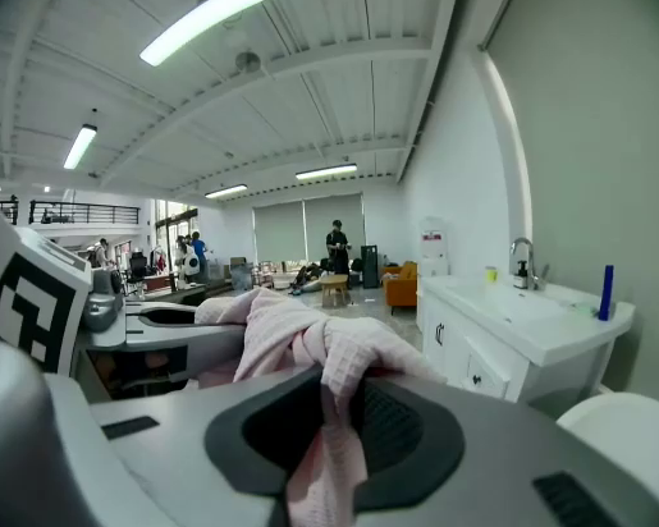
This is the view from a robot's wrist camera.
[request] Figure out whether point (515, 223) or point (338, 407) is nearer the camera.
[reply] Point (338, 407)
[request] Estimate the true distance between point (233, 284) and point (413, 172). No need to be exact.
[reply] 5.5 m
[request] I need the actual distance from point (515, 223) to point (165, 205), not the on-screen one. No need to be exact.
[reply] 7.6 m
